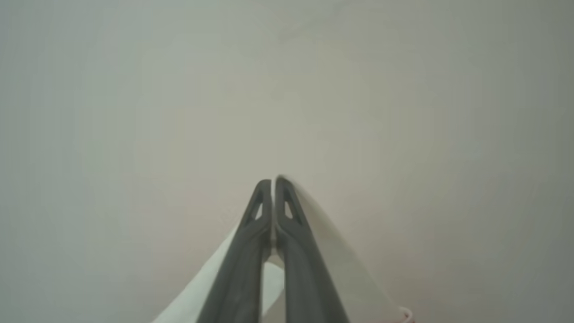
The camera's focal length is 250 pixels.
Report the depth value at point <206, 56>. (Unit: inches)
11.9 inches
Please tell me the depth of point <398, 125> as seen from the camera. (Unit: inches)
11.2 inches
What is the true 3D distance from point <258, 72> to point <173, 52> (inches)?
4.1 inches
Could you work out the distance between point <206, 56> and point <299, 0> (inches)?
4.8 inches
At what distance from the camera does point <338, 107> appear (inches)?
11.4 inches
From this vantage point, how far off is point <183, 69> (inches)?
12.0 inches
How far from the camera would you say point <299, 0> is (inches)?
11.4 inches
